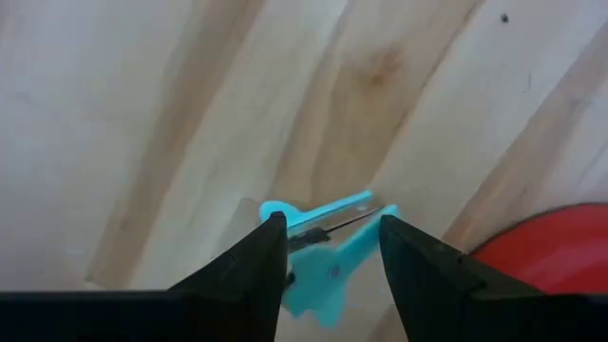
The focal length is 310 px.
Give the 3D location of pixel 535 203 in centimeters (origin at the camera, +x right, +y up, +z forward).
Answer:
(10.3, -1.3, 13.7)

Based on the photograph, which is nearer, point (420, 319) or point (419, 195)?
point (420, 319)

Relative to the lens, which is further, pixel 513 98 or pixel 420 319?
pixel 513 98

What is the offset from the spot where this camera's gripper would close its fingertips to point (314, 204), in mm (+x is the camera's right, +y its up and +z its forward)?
(-7, 7, 16)

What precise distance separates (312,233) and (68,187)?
9.3 cm

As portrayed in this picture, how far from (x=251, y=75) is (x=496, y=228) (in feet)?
0.410

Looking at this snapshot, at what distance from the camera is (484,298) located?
0.054 metres

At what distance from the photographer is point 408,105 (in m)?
0.118

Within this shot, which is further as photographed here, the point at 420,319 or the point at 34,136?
the point at 34,136

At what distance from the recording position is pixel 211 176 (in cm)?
11.8

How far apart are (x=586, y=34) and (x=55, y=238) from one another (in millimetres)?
219

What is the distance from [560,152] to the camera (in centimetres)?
13.1

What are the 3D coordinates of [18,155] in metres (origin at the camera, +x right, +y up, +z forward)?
(-0.102, 0.007, 0.108)

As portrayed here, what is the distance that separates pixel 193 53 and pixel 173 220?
6.4 cm

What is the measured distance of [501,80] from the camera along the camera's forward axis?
11.8 cm

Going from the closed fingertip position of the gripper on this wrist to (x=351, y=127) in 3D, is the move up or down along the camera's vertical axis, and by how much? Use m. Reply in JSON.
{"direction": "up", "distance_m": 0.037}

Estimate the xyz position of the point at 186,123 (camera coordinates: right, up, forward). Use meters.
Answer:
(-0.043, 0.018, 0.111)

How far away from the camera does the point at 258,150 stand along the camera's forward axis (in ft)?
0.383

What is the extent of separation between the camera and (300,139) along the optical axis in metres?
0.117

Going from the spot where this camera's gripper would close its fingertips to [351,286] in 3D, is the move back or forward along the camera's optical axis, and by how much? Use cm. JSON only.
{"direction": "forward", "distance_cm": 3.1}

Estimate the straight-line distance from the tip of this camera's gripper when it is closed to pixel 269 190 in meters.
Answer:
0.031

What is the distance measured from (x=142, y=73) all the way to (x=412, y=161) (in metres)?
0.105

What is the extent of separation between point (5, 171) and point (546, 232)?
8.25 inches

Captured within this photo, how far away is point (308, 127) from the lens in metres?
0.116

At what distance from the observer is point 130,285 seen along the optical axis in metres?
0.128
